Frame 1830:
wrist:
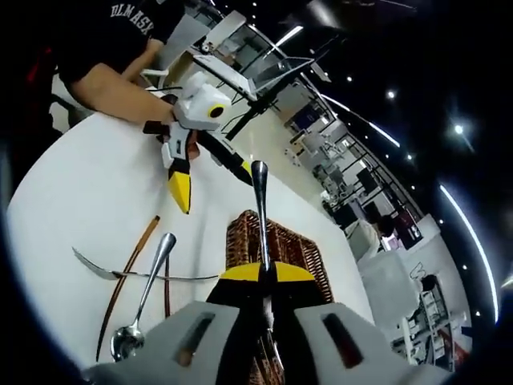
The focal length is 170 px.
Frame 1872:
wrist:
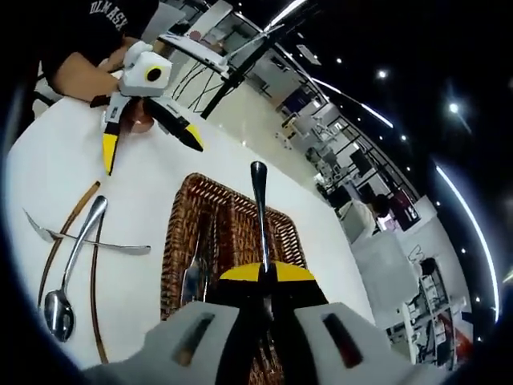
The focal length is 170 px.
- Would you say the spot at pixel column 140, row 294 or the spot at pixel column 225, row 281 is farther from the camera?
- The spot at pixel column 140, row 294
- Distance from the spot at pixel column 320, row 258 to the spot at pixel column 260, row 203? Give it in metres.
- 0.437 m
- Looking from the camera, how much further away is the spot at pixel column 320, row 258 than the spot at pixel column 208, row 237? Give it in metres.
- 0.225 m
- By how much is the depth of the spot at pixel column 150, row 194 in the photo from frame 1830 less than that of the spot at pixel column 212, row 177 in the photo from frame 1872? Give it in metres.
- 0.135 m
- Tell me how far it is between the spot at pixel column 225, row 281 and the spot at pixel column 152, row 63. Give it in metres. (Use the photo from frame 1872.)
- 0.264 m
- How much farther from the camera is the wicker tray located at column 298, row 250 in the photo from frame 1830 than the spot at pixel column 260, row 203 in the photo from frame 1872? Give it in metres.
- 0.237 m
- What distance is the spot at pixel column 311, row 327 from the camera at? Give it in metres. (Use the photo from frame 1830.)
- 0.046 m
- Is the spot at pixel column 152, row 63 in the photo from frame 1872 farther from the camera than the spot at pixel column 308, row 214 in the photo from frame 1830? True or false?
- False
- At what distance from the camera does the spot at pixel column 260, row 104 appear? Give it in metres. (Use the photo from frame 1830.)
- 0.668 m
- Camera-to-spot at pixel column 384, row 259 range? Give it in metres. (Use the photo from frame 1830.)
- 0.758 m
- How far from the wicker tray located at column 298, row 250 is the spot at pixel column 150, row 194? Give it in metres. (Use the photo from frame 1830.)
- 0.320 m
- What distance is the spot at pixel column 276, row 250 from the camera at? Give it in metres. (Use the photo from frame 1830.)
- 0.299 m
